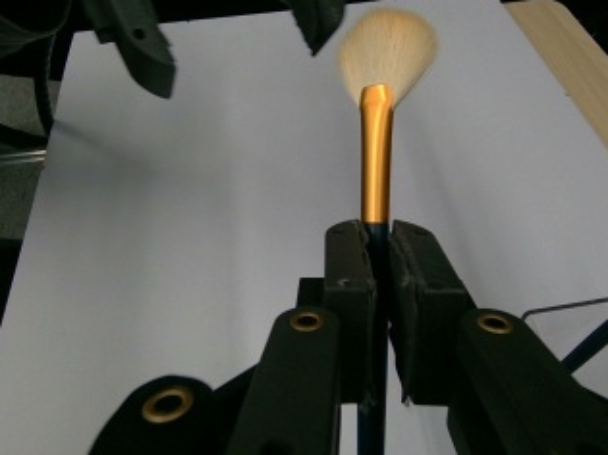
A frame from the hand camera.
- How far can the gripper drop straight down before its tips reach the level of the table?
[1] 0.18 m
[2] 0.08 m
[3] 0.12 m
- [1]
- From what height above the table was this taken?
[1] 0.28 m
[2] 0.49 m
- [1]
